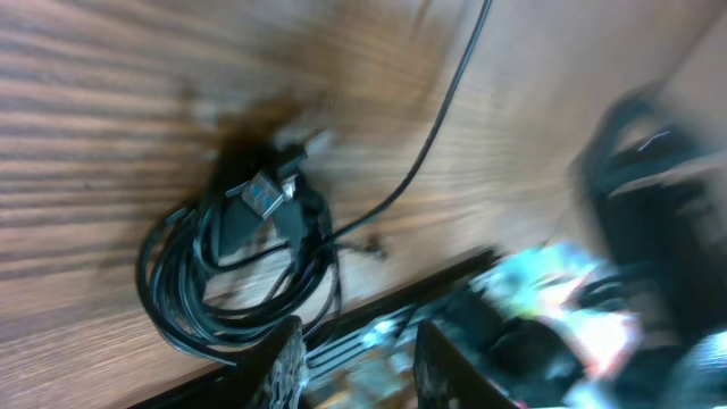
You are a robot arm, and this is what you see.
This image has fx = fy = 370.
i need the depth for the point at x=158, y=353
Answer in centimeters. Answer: 19.7
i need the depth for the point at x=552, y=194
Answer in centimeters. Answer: 59.1
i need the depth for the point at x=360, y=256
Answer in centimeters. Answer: 28.3
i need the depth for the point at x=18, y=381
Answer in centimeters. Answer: 15.1
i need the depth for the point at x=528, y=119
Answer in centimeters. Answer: 34.3
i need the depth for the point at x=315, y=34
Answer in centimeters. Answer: 14.6
